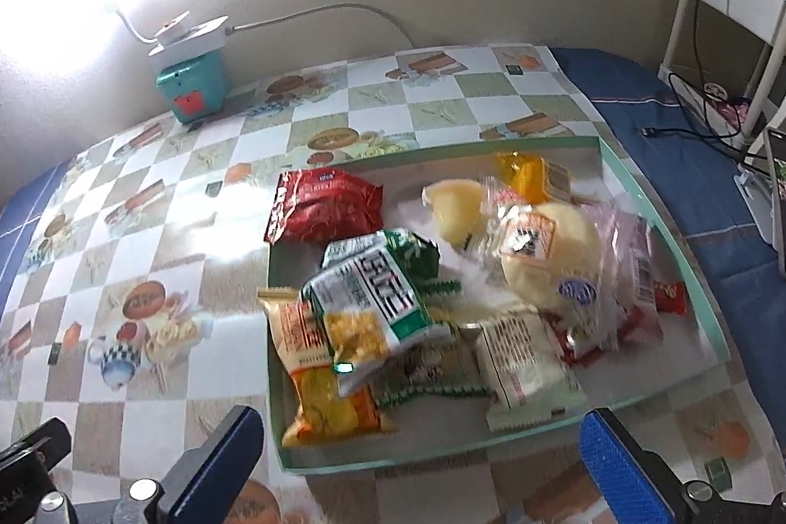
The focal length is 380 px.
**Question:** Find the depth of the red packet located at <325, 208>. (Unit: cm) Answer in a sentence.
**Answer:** Seen from the camera, the red packet located at <325, 208> lies at a depth of 26 cm.

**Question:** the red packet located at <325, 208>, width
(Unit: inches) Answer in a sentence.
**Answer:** For the red packet located at <325, 208>, the width is 3 in.

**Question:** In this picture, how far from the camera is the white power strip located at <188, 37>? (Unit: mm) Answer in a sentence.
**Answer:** Looking through the camera, the white power strip located at <188, 37> is about 330 mm away.

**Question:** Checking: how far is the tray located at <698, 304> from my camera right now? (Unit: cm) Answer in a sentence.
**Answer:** The tray located at <698, 304> lies at roughly 23 cm from the camera.

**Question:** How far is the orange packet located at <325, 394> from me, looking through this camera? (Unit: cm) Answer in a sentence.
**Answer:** The orange packet located at <325, 394> sits 20 cm from the camera.

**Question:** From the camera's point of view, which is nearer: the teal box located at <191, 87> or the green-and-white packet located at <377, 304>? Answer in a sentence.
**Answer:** Of the teal box located at <191, 87> and the green-and-white packet located at <377, 304>, the camera is closer to the green-and-white packet.

